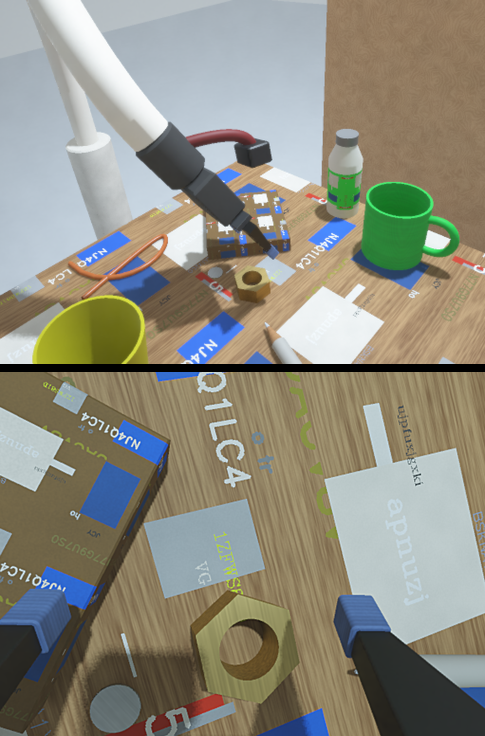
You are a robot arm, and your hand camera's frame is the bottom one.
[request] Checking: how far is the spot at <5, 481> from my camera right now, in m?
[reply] 0.111 metres
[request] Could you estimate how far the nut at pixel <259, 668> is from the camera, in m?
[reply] 0.142 metres
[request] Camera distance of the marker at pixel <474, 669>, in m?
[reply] 0.166 metres
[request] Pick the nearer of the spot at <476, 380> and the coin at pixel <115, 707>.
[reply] the coin at pixel <115, 707>
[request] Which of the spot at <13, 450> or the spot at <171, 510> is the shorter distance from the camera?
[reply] the spot at <13, 450>
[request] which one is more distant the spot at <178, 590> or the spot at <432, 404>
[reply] the spot at <432, 404>
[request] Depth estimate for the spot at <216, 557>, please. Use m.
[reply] 0.150 metres
